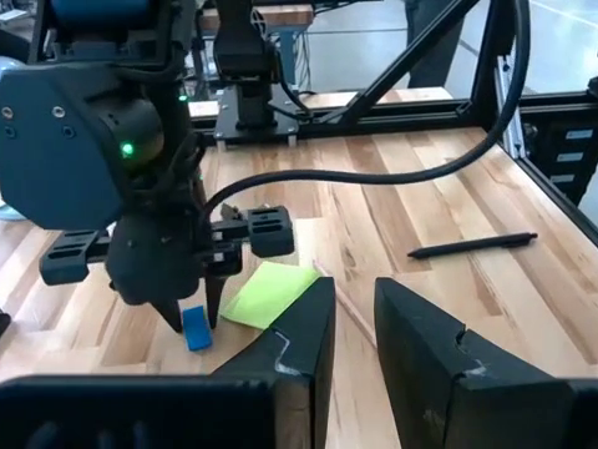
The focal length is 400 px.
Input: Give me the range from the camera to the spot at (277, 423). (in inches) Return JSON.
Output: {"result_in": 1.4}
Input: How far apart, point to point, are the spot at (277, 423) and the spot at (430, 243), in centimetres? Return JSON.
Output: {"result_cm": 41.9}
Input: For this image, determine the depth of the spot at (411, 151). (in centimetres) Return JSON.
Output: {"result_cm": 59.0}
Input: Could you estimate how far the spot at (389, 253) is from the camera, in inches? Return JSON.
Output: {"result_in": 16.6}
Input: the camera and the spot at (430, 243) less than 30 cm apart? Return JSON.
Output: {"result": false}
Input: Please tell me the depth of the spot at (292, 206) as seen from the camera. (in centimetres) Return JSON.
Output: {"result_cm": 49.9}
